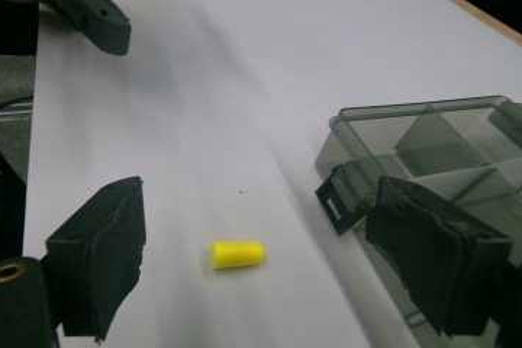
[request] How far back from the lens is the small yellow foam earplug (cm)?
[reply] 14.0
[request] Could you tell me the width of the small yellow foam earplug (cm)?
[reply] 1.1
